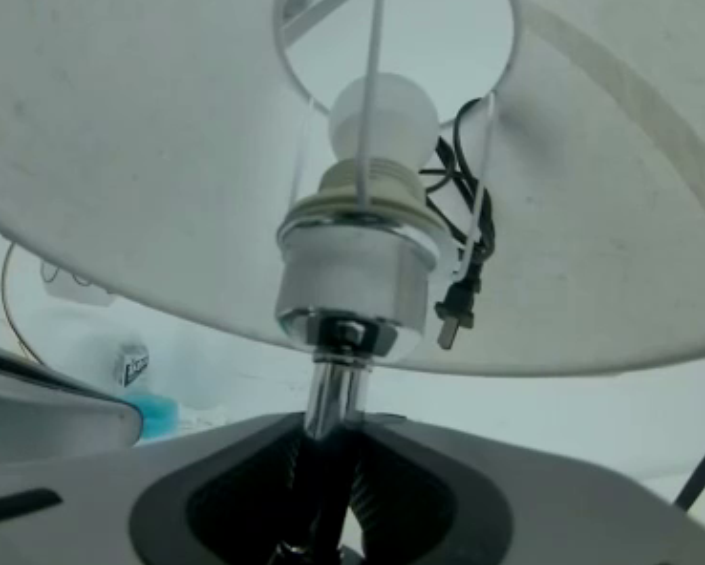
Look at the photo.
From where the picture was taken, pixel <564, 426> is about 34.7 centimetres away.
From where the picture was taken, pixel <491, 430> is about 38.3 centimetres away.
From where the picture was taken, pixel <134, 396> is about 49.7 centimetres away.
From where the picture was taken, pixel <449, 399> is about 41.0 centimetres away.
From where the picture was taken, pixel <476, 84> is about 46.6 centimetres away.
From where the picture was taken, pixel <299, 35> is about 66.8 centimetres away.
